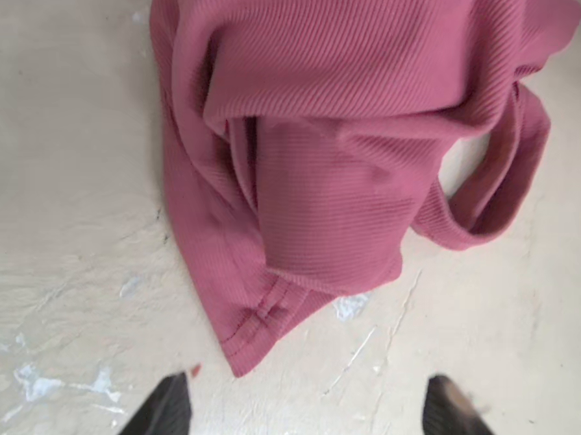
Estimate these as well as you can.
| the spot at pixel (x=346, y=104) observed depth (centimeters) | 12.9 |
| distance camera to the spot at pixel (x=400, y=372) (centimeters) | 24.3 |
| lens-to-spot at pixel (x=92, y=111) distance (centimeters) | 19.6 |
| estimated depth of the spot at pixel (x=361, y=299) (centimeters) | 23.6 |
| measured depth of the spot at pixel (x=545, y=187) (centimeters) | 27.7 |
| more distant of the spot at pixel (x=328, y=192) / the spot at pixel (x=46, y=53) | spot at pixel (x=46, y=53) |
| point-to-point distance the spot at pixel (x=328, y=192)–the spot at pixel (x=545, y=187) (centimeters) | 19.5 |
